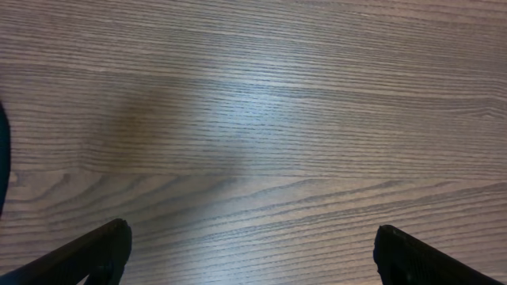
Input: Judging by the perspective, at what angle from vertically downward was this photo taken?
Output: 13°.
